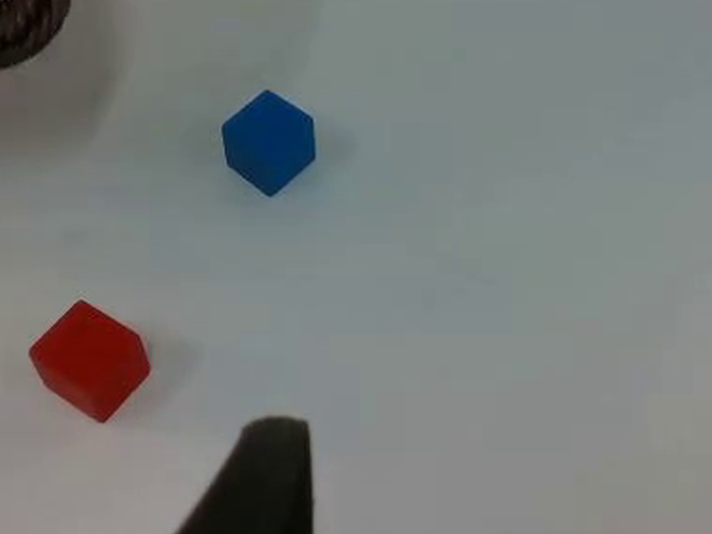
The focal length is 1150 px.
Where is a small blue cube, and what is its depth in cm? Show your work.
Pixel: (269, 140)
Endpoints: (237, 109), (302, 173)
Apparent size = √((302 - 237)² + (173 - 109)²) = 91 px
Real size ≈ 4.0 cm
Depth = focal length · real size / apparent size = 1150 · 4.0 / 91 = 50.5 cm
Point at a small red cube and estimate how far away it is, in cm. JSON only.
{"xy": [91, 357], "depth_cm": 42.4}
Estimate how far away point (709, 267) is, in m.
0.48
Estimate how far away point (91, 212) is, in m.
0.51
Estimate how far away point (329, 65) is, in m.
0.56
